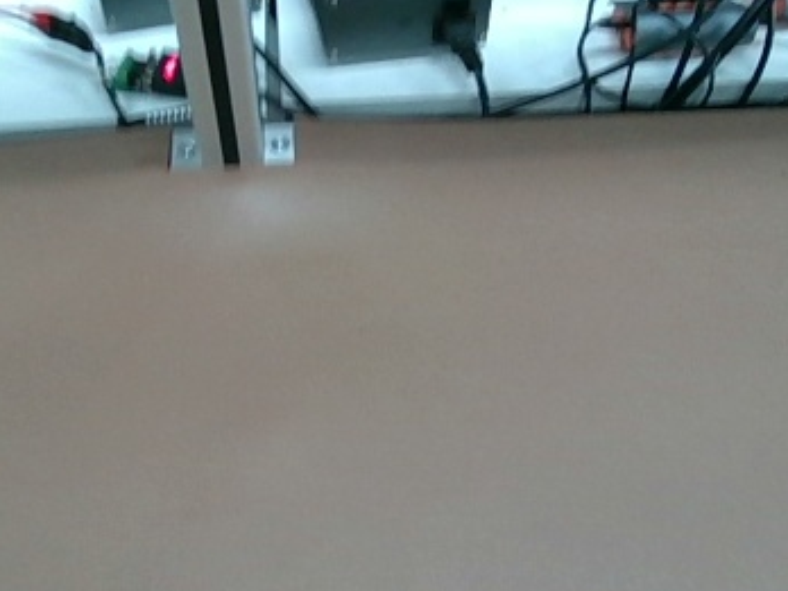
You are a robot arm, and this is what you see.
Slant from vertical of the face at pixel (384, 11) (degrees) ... 2
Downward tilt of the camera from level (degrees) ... 51
